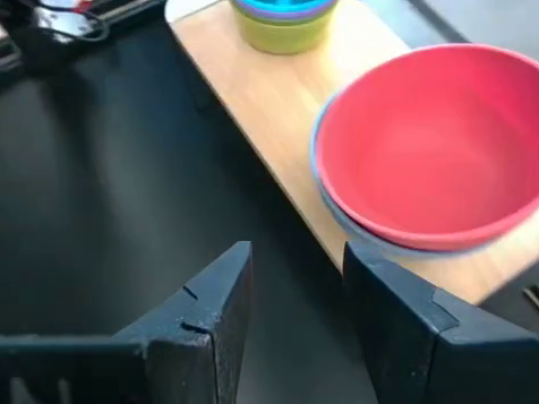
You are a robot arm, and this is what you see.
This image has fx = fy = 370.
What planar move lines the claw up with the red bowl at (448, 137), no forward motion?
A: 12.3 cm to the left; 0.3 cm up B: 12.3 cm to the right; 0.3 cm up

B

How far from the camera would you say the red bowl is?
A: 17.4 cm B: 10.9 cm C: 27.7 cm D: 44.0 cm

C

